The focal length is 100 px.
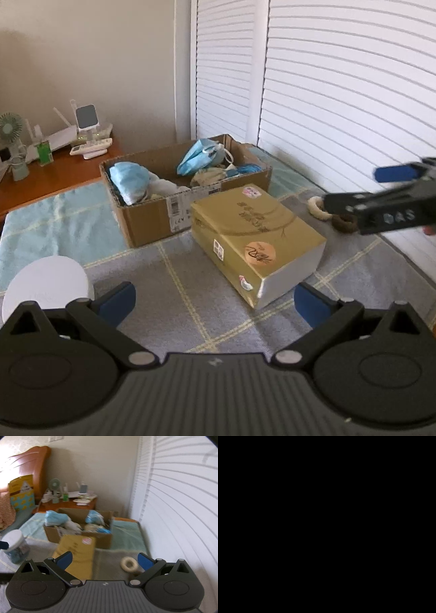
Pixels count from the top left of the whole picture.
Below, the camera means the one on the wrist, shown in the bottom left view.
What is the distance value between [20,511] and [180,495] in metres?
1.06

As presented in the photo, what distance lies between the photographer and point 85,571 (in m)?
0.18

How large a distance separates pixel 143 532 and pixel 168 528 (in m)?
0.20

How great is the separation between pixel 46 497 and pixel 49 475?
298mm

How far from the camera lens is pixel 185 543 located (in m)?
0.16

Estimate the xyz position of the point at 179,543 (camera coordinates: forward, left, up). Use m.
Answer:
(0.177, -0.161, -0.030)

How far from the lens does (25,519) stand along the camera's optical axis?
60.6cm

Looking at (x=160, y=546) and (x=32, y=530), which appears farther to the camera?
(x=32, y=530)

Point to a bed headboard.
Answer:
(27, 468)

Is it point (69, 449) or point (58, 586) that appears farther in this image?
point (69, 449)

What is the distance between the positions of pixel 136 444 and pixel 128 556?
3.069 ft

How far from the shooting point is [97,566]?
0.26m

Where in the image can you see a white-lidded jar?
(14, 546)

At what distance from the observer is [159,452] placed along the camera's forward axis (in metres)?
0.26

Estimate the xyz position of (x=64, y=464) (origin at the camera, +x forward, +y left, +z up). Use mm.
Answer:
(792, 405, 638)

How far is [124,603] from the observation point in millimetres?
40

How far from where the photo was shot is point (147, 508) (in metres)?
0.41

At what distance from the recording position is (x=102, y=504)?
40.04 inches

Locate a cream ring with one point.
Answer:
(129,564)

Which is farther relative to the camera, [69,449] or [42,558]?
[69,449]
